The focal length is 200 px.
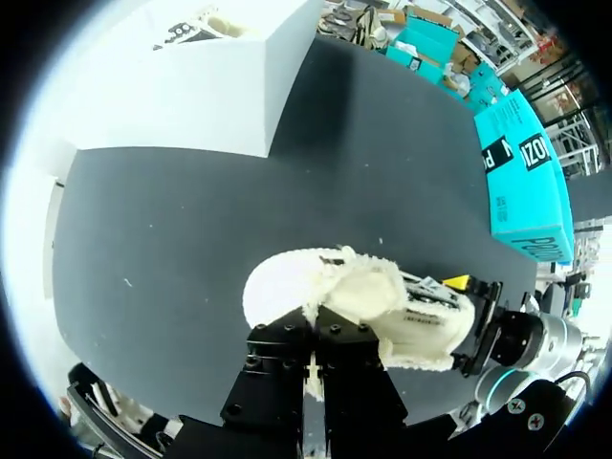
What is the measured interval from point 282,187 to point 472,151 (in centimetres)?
36.5

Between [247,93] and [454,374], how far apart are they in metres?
0.461

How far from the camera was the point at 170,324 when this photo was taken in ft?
0.536

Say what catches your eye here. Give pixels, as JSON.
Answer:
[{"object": "lifted tongue", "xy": [359, 292]}]

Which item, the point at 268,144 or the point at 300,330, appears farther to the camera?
the point at 268,144

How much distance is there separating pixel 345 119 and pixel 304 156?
8.1cm

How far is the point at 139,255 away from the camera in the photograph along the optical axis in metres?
0.163

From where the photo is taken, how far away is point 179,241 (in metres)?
0.175

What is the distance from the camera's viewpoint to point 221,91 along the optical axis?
0.097 m

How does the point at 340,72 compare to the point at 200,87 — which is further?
the point at 340,72

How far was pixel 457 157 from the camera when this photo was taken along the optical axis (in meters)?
0.258

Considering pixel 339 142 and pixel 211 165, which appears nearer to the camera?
pixel 211 165

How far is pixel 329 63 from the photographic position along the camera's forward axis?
0.759 feet

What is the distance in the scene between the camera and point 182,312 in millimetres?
168

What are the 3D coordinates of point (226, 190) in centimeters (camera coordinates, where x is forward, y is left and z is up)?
(18.9, 8.7, 4.5)

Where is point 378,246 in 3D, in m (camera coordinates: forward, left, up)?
(0.213, -0.073, -0.012)

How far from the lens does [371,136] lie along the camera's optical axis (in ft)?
0.745

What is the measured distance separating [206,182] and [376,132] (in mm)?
214
